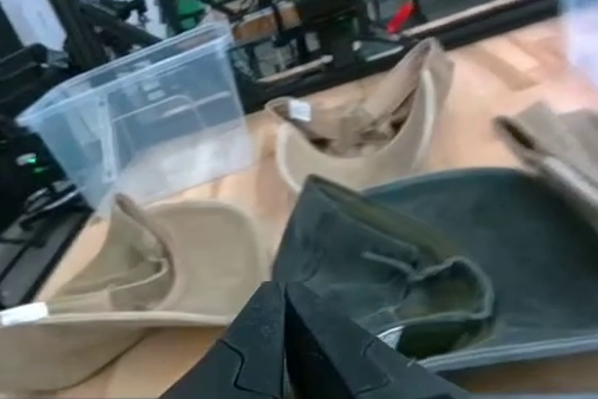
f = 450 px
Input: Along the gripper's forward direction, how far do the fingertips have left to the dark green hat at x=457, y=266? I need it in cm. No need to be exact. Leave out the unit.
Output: 15
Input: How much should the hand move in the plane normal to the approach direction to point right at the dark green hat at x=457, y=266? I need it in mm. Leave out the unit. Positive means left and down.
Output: [-118, 61]
